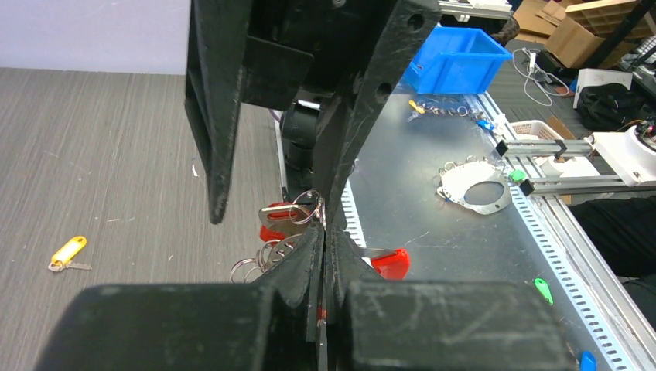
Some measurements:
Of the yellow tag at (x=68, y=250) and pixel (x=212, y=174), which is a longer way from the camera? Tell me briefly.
The yellow tag at (x=68, y=250), by depth.
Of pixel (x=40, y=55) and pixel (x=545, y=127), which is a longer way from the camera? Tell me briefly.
Pixel (x=545, y=127), by depth.
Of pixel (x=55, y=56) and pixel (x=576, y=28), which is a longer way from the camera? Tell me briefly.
Pixel (x=576, y=28), by depth.
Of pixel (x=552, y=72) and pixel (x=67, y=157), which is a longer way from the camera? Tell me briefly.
Pixel (x=552, y=72), by depth.
